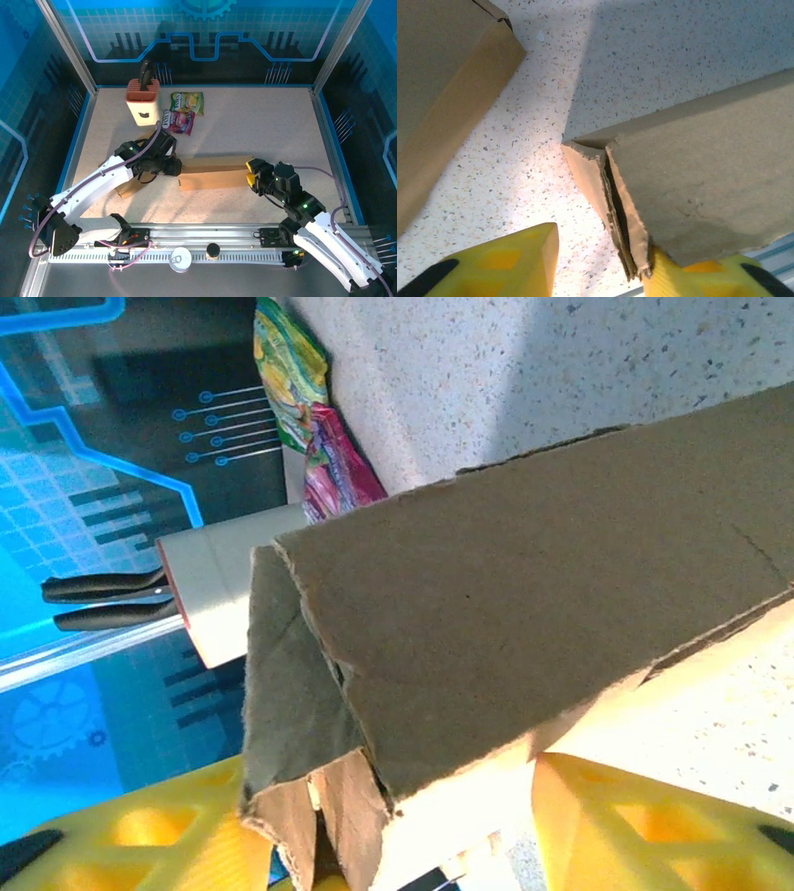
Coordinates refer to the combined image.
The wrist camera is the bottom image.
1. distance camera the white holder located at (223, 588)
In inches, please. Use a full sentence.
Seen from the camera, the white holder located at (223, 588) lies at a depth of 20.0 inches.
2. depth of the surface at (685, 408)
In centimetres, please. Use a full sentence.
Along the camera's viewing axis, the surface at (685, 408) is 17.0 centimetres out.
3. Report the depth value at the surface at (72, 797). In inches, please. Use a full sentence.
In camera coordinates, the surface at (72, 797) has a depth of 30.0 inches.
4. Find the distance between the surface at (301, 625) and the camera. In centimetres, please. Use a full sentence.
From the viewpoint of this photo, the surface at (301, 625) is 8.4 centimetres away.
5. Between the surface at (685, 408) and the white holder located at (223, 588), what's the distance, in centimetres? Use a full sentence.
The straight-line distance between the surface at (685, 408) and the white holder located at (223, 588) is 44.5 centimetres.
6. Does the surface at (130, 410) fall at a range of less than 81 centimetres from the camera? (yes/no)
Yes.
